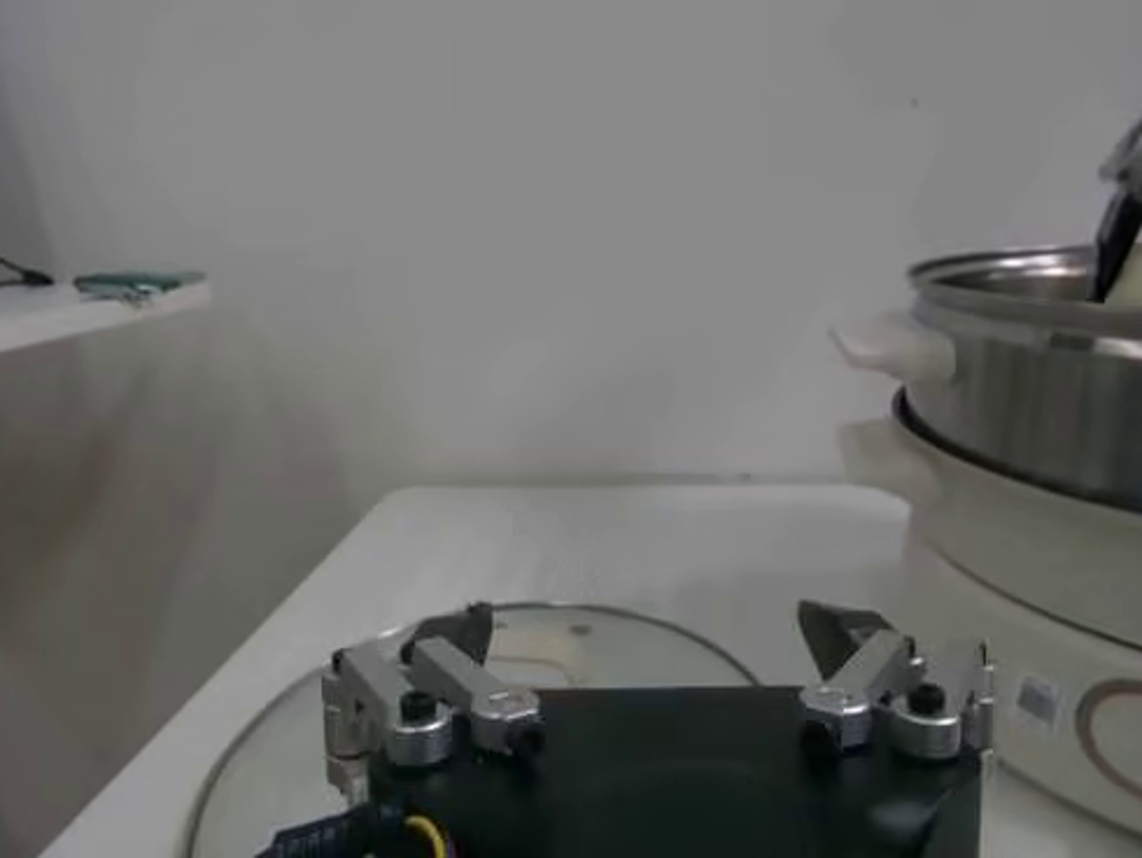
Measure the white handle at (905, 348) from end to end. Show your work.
Physical span ≈ 4.9 cm
Edges: (840, 348), (954, 348)
Span in the image = 954 - 840 = 114 px
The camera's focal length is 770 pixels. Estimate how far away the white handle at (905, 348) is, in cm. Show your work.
Depth = focal length × physical span / span in the image = 770 × 4.9 / 114 = 33.1 cm
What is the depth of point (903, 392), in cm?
39.4
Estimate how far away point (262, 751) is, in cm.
39.1
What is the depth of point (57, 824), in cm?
94.6
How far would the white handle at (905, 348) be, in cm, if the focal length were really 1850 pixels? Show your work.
Depth = focal length × physical span / span in the image = 1850 × 4.9 / 114 = 79.5 cm
